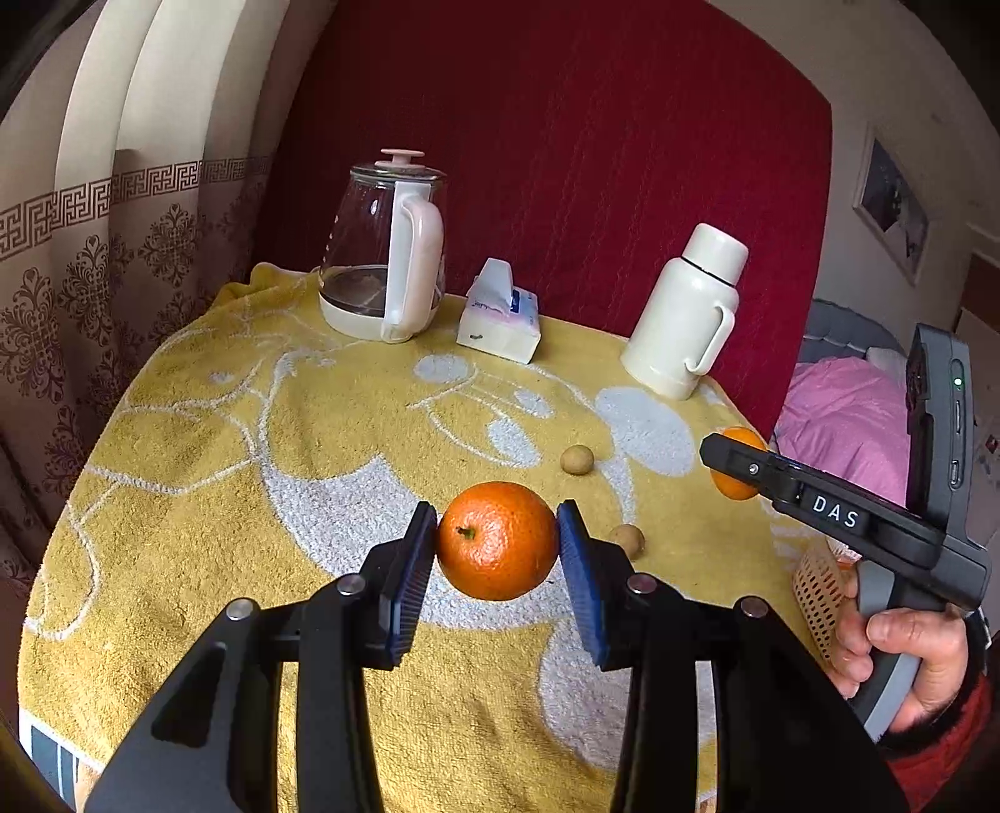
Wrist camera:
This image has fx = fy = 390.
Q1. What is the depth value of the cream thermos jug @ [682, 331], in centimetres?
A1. about 46.1 centimetres

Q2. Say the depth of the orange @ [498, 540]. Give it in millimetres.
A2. about 103 millimetres

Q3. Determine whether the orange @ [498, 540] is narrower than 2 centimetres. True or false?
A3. false

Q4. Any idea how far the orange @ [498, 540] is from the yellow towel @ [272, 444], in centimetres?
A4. about 21.5 centimetres

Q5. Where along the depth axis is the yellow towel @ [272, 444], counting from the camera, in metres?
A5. about 0.244 metres

